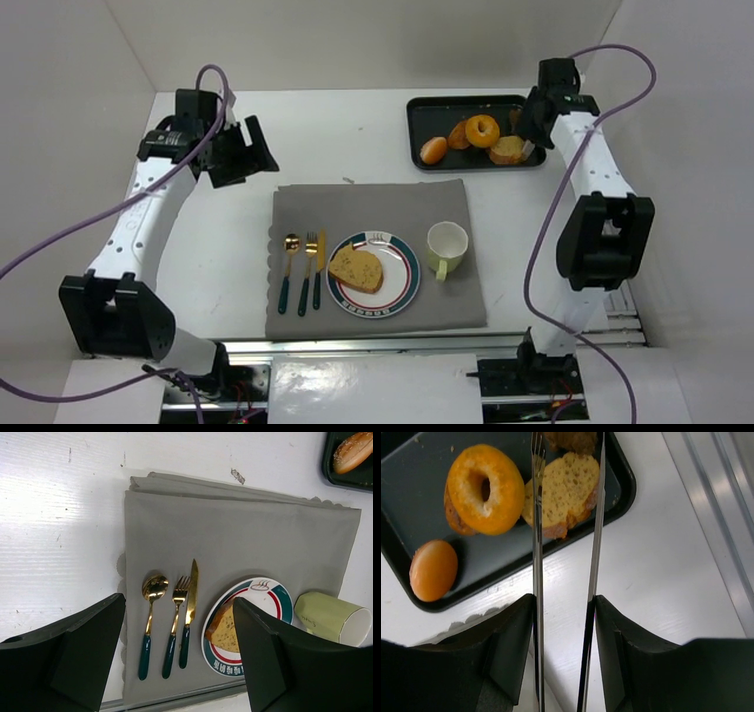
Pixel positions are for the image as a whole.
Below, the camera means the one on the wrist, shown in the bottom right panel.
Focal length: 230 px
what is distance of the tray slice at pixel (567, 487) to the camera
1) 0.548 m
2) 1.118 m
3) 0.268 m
3
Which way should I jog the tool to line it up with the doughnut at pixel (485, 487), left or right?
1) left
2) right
1
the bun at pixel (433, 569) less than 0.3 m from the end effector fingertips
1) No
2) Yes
2
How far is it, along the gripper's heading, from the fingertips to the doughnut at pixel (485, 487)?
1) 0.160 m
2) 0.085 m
1
